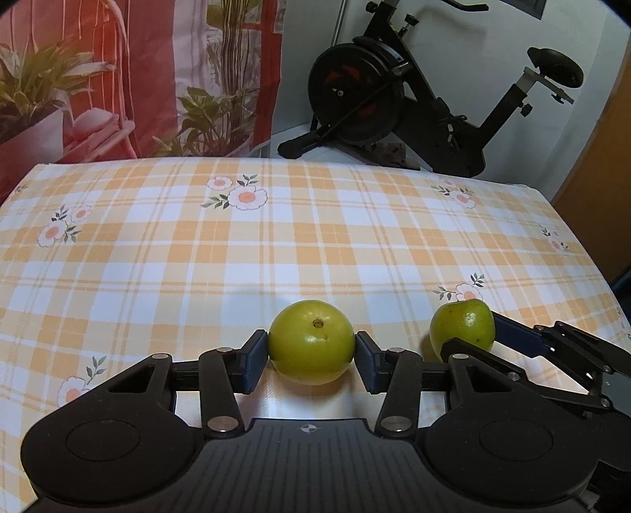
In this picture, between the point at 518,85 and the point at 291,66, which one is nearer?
the point at 518,85

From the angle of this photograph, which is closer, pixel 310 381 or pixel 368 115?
pixel 310 381

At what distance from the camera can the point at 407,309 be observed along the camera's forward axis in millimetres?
218

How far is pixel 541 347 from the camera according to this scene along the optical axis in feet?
0.47

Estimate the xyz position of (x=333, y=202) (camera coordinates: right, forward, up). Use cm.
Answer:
(2.5, 29.0, 6.5)

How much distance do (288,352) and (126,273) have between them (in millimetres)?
153

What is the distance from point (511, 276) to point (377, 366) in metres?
0.24

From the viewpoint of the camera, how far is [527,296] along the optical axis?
0.803ft

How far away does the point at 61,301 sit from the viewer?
17.3 centimetres

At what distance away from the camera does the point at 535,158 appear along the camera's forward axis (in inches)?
36.49

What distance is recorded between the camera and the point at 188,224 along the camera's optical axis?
0.800ft

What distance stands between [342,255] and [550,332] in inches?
6.92

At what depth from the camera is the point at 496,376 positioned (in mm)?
72

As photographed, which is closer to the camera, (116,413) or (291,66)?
(116,413)

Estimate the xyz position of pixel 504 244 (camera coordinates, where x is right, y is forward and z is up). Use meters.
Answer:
(0.231, 0.292, 0.027)

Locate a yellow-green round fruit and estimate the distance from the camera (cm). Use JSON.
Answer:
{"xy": [312, 339], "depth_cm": 13.9}

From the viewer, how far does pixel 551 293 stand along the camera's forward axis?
253mm

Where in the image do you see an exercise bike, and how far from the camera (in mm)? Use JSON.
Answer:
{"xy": [395, 95], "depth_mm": 972}

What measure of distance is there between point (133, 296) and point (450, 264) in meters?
0.27

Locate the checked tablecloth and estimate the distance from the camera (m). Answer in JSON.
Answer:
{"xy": [276, 244], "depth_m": 0.242}
